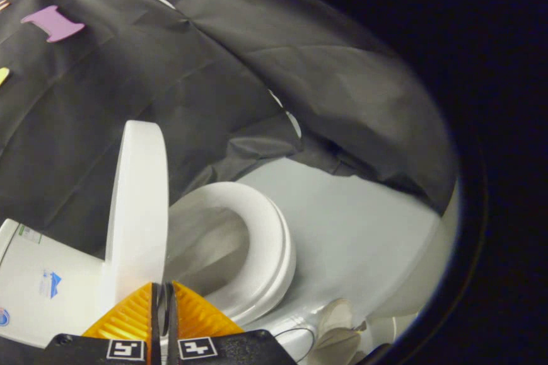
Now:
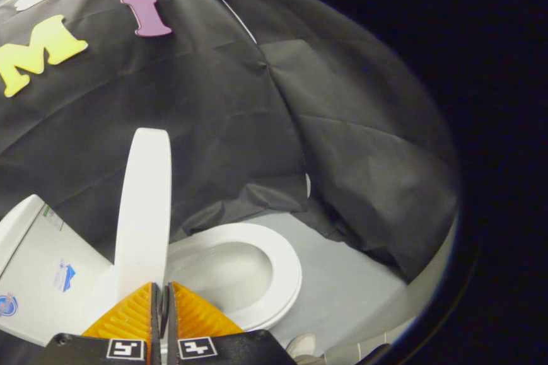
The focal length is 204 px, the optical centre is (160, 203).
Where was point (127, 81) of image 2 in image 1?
[59, 85]
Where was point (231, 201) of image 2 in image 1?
[220, 162]
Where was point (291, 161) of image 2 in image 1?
[263, 103]
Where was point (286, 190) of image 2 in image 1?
[273, 134]
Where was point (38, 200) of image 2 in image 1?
[12, 223]
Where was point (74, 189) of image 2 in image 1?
[60, 199]
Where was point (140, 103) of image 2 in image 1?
[84, 100]
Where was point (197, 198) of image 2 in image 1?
[183, 169]
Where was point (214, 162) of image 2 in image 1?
[185, 130]
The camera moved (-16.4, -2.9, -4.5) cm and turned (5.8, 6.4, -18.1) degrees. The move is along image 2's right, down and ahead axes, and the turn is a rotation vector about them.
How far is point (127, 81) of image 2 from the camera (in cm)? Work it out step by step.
Same point in image 1: (59, 85)
Lens distortion: too large to triangulate
Depth ≈ 69.1 cm
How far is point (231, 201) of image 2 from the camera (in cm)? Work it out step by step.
Same point in image 1: (220, 162)
Lens distortion: too large to triangulate
Depth ≈ 119.1 cm
